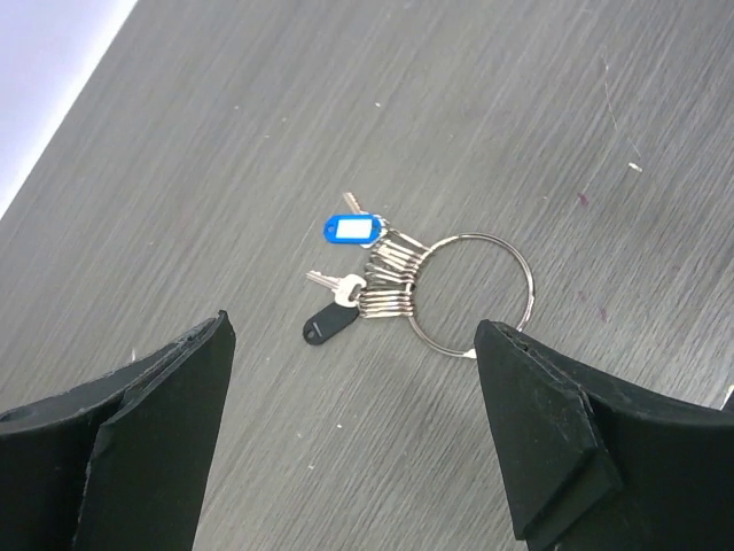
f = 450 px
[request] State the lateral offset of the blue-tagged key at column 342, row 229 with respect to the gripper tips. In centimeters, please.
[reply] 1.5 cm to the left
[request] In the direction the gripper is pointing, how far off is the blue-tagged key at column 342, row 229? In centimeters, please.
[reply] 16.7 cm
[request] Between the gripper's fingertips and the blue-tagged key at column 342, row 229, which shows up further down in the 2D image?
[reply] the gripper's fingertips
